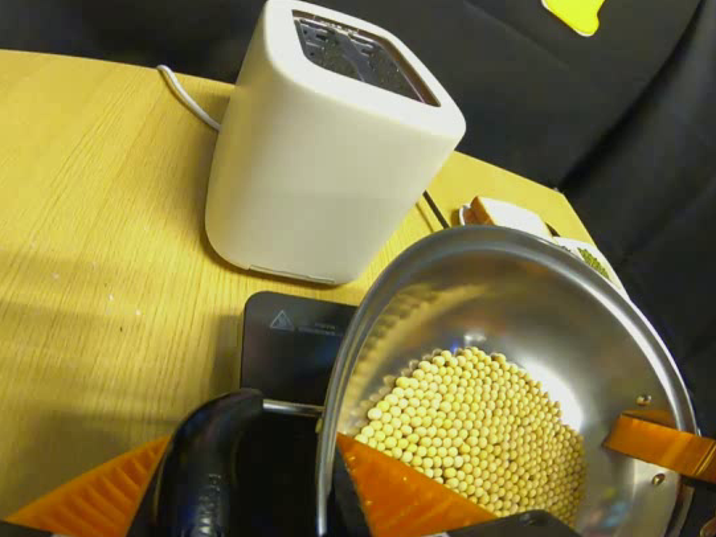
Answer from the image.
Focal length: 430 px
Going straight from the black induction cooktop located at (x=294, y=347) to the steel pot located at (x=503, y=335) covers 0.140 metres.
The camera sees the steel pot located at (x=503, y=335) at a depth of 0.265 metres.
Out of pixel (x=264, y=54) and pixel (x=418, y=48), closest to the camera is pixel (x=264, y=54).
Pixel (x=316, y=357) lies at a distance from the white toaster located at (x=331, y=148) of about 0.125 metres.
